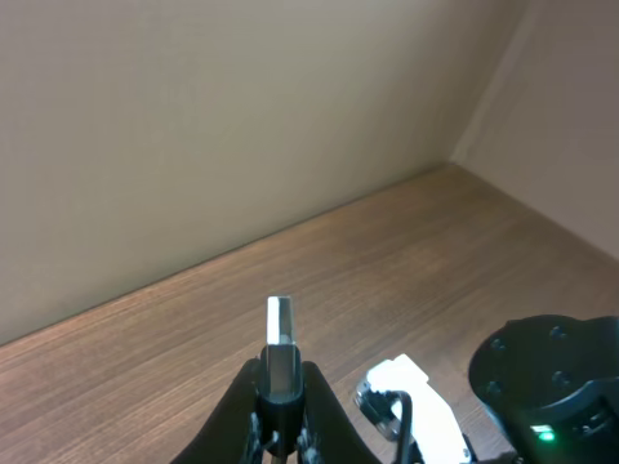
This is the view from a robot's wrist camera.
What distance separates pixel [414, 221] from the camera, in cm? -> About 75.7 cm
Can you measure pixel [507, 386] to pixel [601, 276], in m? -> About 0.700 m
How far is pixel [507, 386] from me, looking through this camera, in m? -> About 0.184 m
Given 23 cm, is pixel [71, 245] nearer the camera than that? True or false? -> False
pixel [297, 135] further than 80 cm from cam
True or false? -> False
